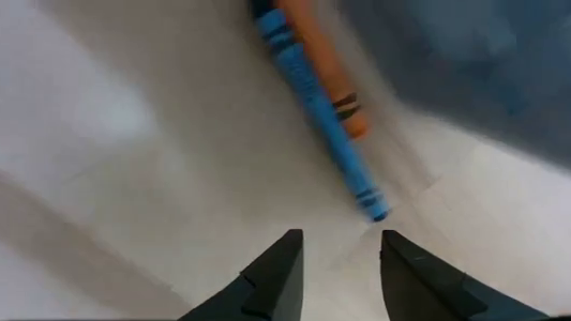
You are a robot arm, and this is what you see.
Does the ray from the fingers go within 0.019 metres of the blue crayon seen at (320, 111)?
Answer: No
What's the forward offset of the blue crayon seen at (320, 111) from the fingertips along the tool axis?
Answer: 23 millimetres
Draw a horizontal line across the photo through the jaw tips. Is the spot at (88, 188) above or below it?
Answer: Above
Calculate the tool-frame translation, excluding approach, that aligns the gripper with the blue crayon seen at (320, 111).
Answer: 9 millimetres left / 39 millimetres up
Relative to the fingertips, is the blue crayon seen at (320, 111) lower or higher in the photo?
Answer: Higher
